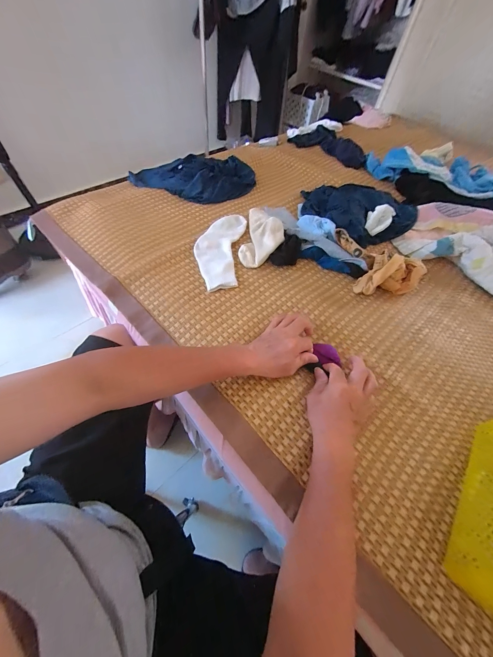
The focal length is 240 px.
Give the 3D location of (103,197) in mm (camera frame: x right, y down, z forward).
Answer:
(-444, -409, 756)

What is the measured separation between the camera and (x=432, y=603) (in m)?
0.30

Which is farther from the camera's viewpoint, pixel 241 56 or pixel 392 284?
pixel 241 56

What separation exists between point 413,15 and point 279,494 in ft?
8.24

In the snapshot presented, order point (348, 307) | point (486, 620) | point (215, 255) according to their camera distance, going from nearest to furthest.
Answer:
point (486, 620)
point (348, 307)
point (215, 255)

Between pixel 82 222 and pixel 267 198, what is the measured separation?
1.824ft

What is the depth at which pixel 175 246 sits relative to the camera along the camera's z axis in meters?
0.63

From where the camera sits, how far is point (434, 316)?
0.56 meters

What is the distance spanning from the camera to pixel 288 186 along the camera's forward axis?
2.715 ft

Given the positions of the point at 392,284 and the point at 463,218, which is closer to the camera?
the point at 392,284

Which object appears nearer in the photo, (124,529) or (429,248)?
(124,529)

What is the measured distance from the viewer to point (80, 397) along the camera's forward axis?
0.29 m

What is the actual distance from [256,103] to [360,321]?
207.4 centimetres

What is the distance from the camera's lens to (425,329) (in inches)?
21.23

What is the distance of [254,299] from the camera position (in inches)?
21.92

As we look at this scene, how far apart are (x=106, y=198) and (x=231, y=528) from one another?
1079mm

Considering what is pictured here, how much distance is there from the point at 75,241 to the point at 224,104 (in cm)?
189.1

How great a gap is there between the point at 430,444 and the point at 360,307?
29.1cm

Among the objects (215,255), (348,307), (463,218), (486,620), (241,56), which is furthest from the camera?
(241,56)

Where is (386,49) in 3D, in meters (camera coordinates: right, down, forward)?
(0.952, -1.903, 1.651)

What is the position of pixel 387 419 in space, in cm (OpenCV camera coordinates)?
(25.1, 16.3, 43.2)

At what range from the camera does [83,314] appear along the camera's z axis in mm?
1273

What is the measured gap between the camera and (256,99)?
1.76 m
